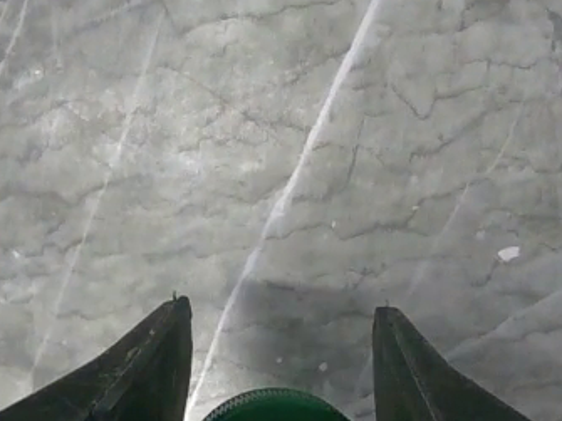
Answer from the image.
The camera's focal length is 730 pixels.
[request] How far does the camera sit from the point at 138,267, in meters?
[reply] That's 0.173 m.
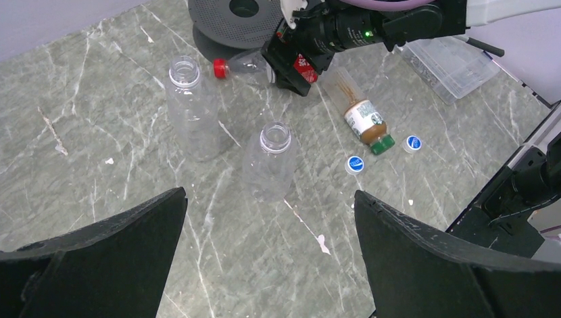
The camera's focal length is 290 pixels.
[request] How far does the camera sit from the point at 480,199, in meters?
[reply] That's 0.524 m.
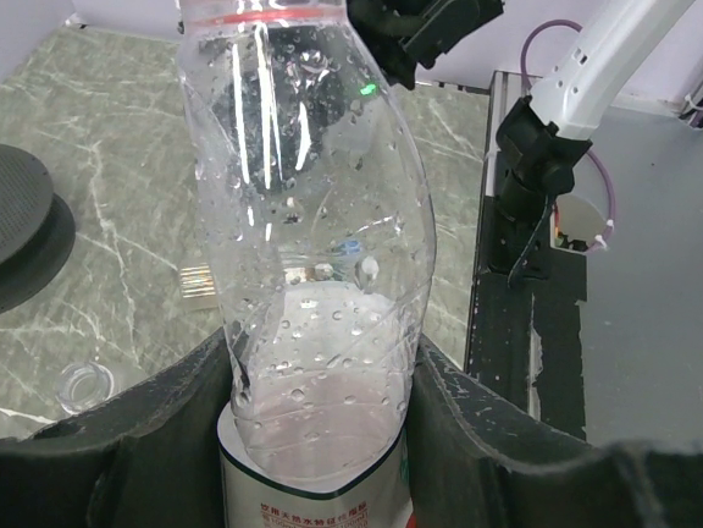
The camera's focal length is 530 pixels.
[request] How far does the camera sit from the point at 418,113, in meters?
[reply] That's 0.769 m.
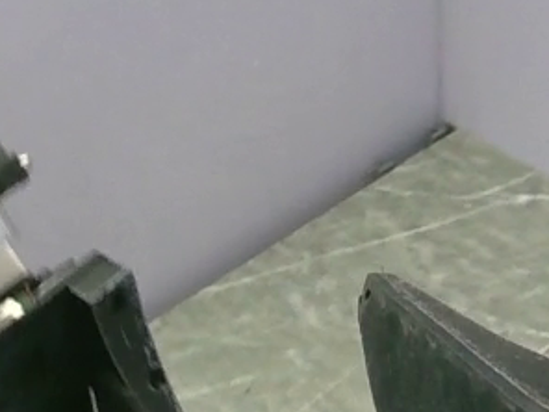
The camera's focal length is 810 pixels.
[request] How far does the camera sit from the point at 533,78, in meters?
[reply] That's 0.866 m.
